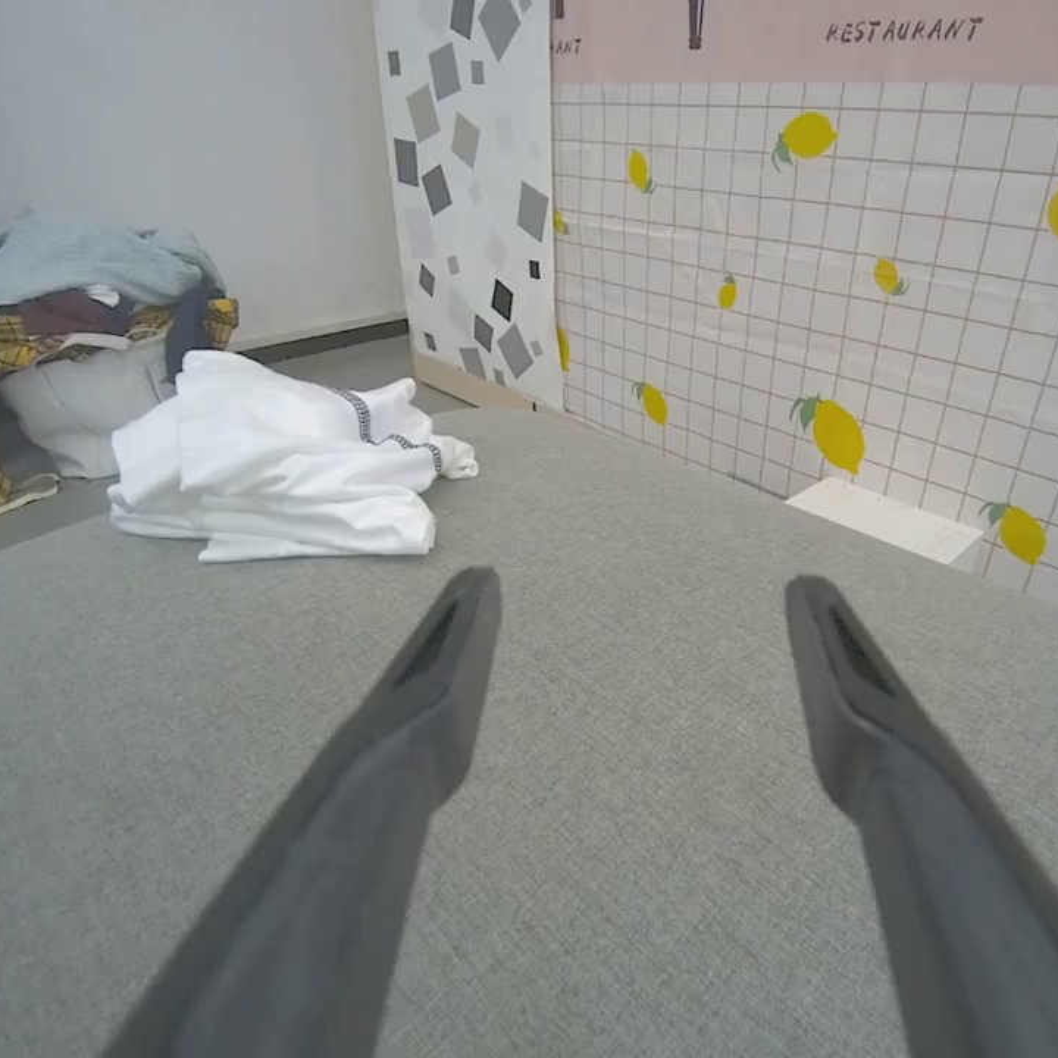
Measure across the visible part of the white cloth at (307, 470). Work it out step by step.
True size ≈ 17.3 cm
Edge pixels: (114, 442), (425, 488)
Apparent size = √((425 − 114)² + (488 − 442)²) = 314 px
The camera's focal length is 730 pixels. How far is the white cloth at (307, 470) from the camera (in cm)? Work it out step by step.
Distance = focal length × true size ÷ apparent size = 730 × 17.3 ÷ 314 = 40.2 cm
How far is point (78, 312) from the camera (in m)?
1.17
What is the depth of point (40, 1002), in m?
0.21
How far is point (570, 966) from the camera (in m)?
0.21
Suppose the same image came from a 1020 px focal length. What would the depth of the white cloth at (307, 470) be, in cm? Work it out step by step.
Distance = focal length × true size ÷ apparent size = 1020 × 17.3 ÷ 314 = 56.2 cm
